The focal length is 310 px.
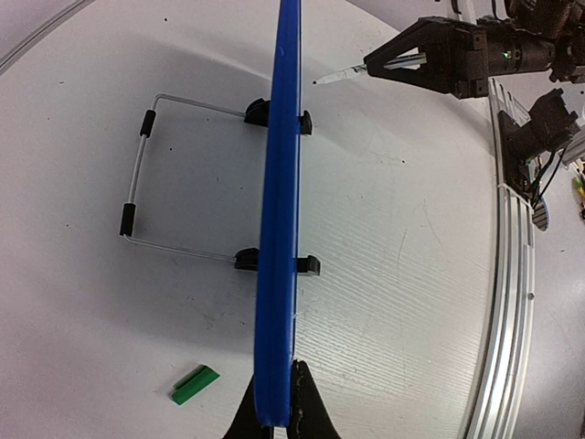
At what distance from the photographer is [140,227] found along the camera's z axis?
0.251 m

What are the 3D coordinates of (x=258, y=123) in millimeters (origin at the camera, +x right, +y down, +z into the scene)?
(-28, -98, 325)

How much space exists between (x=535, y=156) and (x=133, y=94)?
62.9cm

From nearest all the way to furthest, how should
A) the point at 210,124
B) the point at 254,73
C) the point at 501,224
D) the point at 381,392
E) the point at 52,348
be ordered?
the point at 52,348 → the point at 381,392 → the point at 210,124 → the point at 254,73 → the point at 501,224

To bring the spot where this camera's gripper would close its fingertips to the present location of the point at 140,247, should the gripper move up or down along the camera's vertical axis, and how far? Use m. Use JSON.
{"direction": "up", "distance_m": 0.023}

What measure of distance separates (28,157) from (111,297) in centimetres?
17.1

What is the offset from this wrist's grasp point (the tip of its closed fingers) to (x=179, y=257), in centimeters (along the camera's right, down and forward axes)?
(-9.0, -1.5, 15.9)

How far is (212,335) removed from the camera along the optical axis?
237mm

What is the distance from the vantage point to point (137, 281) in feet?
0.769

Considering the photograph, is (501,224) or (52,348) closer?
(52,348)

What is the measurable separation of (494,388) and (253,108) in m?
0.441

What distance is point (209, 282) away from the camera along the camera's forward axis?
0.253m

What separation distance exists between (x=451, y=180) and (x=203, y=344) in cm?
37.3

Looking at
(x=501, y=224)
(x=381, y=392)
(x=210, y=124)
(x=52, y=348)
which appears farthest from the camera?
(x=501, y=224)

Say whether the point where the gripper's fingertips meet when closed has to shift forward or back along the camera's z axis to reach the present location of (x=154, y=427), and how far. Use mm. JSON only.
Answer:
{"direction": "forward", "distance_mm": 100}

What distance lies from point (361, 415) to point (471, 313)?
189 millimetres

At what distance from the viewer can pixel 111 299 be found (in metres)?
0.222

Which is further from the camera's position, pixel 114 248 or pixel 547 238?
pixel 547 238

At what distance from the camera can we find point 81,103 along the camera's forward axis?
274 millimetres

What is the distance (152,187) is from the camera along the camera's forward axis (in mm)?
267

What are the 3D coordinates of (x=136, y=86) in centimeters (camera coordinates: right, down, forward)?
(-16.5, -14.2, 30.2)

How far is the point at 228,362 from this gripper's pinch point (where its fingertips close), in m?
0.162

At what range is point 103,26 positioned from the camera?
322mm

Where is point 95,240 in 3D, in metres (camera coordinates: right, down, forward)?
(-0.163, 0.023, 0.235)

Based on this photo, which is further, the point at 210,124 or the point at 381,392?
the point at 210,124

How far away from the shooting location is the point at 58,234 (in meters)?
0.224

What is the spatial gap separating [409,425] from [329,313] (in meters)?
0.154
